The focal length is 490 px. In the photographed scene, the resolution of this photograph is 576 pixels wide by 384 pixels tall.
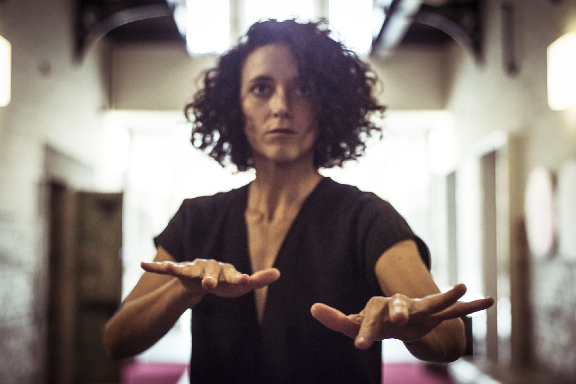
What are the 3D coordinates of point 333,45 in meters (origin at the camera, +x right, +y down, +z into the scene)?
(0.12, -0.37, 1.24)

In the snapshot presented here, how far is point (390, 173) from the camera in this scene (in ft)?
29.1

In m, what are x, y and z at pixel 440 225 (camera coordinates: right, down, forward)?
(2.27, 0.50, 7.31)

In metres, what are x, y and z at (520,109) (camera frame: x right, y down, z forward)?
(2.14, -0.76, 4.51)

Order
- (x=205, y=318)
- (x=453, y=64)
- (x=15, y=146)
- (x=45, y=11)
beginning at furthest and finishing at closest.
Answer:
(x=453, y=64) > (x=45, y=11) > (x=15, y=146) > (x=205, y=318)

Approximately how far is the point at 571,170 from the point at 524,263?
3.91ft

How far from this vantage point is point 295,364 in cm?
101

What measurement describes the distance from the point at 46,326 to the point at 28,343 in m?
0.53

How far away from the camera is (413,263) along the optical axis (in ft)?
3.11

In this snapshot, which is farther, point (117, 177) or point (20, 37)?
point (117, 177)

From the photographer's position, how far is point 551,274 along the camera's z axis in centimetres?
393

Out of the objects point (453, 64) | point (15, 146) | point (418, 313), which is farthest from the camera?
point (453, 64)

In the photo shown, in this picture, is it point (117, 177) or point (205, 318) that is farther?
point (117, 177)

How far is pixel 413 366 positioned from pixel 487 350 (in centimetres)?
84

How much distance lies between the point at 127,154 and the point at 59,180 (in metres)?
2.50

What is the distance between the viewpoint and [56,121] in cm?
467

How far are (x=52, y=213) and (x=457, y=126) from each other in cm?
482

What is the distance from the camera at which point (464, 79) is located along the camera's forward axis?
583 centimetres

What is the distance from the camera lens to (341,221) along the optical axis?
1.08 meters

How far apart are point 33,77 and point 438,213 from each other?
18.2ft

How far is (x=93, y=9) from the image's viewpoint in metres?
5.50

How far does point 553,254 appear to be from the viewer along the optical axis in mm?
3869

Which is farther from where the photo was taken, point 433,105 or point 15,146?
point 433,105
